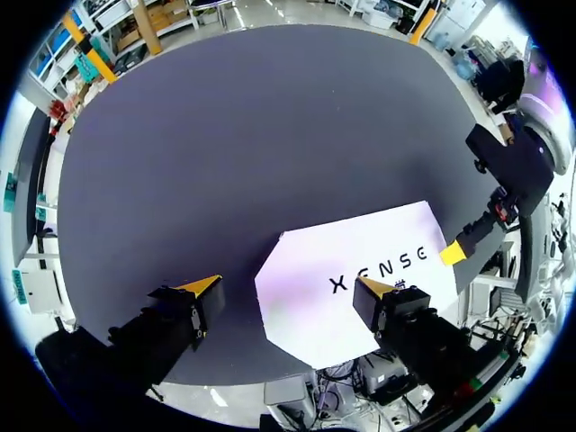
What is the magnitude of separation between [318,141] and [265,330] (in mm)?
259

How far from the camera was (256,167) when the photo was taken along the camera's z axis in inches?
9.19

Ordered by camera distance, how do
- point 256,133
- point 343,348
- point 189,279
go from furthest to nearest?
1. point 256,133
2. point 189,279
3. point 343,348

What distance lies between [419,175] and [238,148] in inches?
10.97

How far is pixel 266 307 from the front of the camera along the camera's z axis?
193mm

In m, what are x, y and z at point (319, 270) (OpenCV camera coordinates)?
(0.032, 0.065, 0.200)

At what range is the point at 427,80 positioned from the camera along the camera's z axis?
303mm

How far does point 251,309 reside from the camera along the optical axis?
0.687 ft

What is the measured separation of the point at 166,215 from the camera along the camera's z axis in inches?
8.52

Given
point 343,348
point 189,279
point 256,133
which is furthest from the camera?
point 256,133

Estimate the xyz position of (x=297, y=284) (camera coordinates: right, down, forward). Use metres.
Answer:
(0.009, 0.080, 0.197)

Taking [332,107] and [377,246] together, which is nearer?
[377,246]

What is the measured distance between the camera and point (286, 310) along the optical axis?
7.50 inches

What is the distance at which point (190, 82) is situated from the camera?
250 millimetres

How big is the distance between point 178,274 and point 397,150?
363 mm

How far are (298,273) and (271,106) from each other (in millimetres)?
230

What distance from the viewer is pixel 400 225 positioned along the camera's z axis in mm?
213

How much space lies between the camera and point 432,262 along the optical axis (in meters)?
0.199

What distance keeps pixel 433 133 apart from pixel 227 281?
43.2 centimetres

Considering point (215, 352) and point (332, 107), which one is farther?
point (332, 107)

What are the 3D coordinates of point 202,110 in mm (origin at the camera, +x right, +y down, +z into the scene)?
(-135, -157, 242)

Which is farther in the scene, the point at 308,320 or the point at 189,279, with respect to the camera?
the point at 189,279

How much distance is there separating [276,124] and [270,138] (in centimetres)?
2.4
